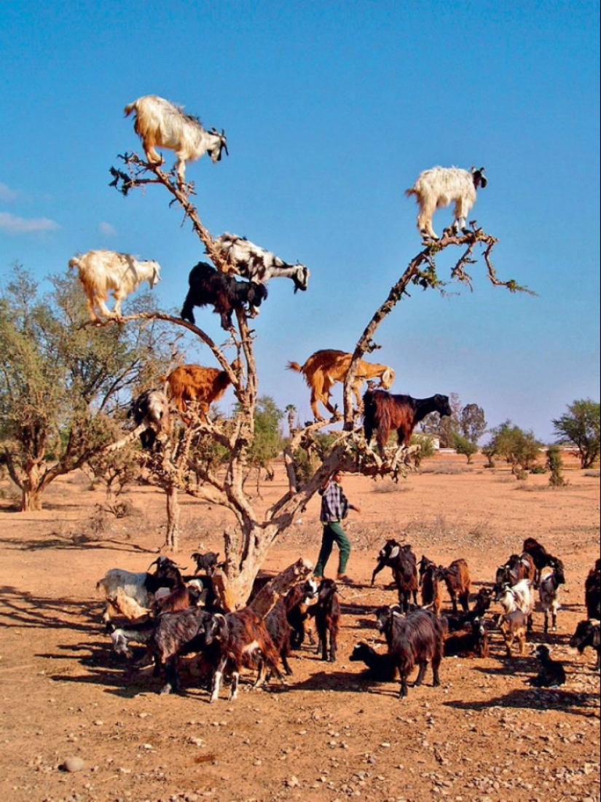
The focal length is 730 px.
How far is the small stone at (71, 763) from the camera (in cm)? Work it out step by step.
Edge pixels: (58, 766), (84, 766)
Actual size ≈ 15.6 cm
Size in pixels = 84 − 58 = 26 px
Distance = focal length × actual size ÷ size in pixels = 730 × 15.6 ÷ 26 = 438.0 cm
